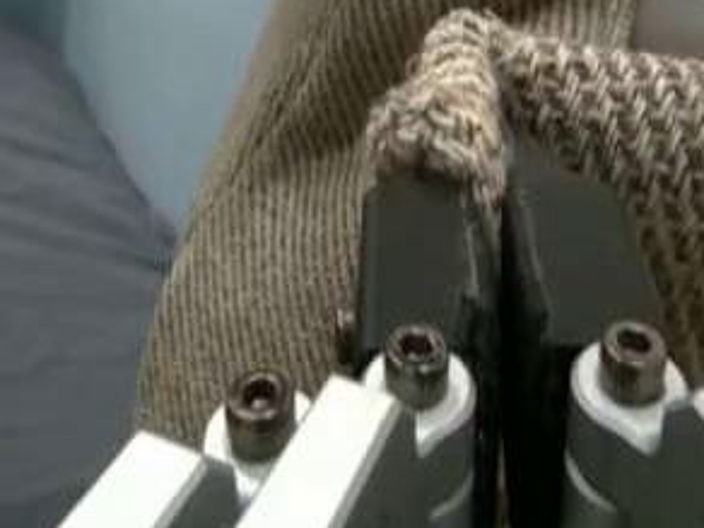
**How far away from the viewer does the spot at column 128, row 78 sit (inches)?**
~52.8 in

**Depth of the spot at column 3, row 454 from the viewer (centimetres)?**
~69.6 cm

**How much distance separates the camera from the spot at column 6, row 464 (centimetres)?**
~68.8 cm

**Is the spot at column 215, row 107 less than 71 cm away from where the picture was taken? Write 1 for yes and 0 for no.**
0

